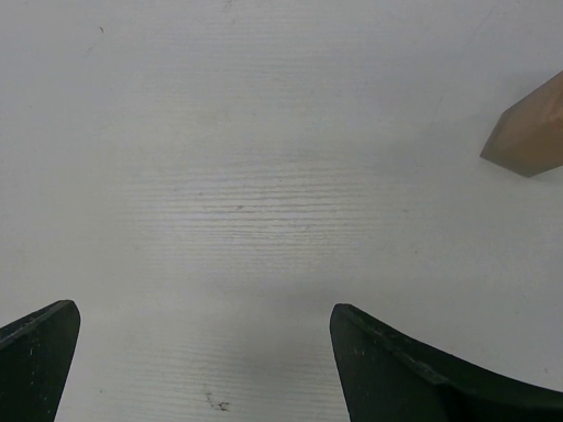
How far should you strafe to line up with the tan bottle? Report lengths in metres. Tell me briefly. Approximately 0.160 m to the right.
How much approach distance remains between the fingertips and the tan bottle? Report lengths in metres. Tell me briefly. The tan bottle is 0.100 m ahead.
